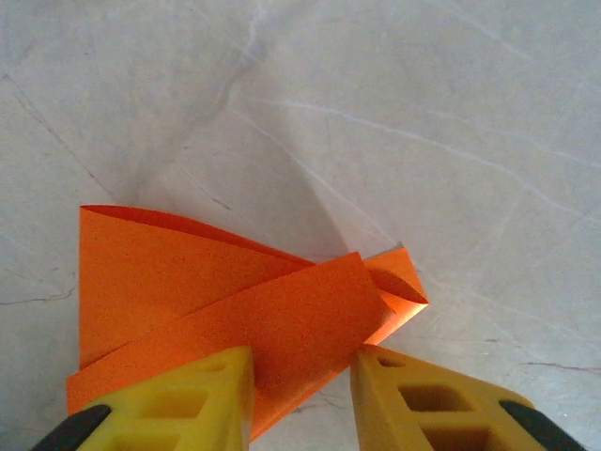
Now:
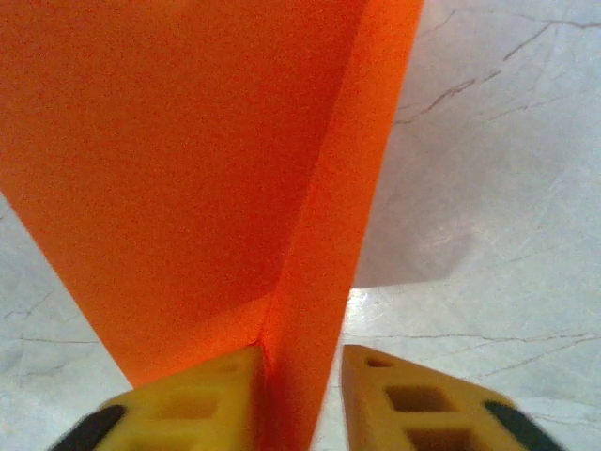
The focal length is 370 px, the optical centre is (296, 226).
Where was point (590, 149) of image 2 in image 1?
out of view
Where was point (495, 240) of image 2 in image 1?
out of view
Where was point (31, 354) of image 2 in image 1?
out of view
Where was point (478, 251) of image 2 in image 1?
out of view
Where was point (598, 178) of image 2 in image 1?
out of view
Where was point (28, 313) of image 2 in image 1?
out of view
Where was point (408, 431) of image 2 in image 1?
on the gripper
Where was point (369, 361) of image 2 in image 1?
on the gripper
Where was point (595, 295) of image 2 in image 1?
out of view
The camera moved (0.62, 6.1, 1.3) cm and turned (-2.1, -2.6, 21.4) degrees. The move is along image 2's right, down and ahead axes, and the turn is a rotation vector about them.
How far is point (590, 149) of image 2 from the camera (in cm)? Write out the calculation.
In image 1: out of view, so can't triangulate
Estimated depth ≈ 8.4 cm
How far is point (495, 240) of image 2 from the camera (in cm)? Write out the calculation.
In image 1: out of view, so can't triangulate
Estimated depth ≈ 9.7 cm
